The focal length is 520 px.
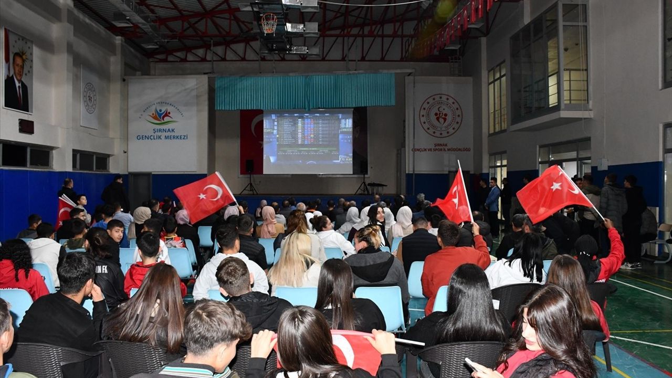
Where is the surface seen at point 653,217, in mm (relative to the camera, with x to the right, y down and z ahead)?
(5193, 459, 8492)

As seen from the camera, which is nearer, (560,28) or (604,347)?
(604,347)

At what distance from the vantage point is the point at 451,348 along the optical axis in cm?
227

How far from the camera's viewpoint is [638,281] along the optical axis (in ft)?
23.9

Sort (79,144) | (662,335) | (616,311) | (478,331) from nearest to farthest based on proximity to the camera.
(478,331), (662,335), (616,311), (79,144)

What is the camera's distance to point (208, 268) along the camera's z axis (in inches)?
146

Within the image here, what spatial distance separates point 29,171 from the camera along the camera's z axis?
11.4 metres

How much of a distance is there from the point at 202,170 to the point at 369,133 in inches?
255

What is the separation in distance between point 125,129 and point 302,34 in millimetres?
7288

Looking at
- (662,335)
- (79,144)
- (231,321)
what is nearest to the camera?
(231,321)

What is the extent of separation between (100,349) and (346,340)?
4.23 ft

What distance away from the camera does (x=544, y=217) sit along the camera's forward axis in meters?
5.16

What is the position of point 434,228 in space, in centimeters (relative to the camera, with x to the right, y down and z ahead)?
(122, 48, 643)

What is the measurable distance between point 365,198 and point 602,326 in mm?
13463

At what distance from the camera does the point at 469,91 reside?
56.2ft

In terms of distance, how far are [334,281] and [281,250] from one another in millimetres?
1322

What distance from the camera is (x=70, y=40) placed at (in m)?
12.8

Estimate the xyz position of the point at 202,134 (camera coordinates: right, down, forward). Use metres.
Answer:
(-4.23, -1.74, 16.53)

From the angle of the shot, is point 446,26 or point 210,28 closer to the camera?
point 446,26

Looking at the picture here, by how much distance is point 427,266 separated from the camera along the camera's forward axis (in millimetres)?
4027

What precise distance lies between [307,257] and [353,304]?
120 cm

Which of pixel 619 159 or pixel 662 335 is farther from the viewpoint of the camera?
pixel 619 159

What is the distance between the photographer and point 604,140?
408 inches
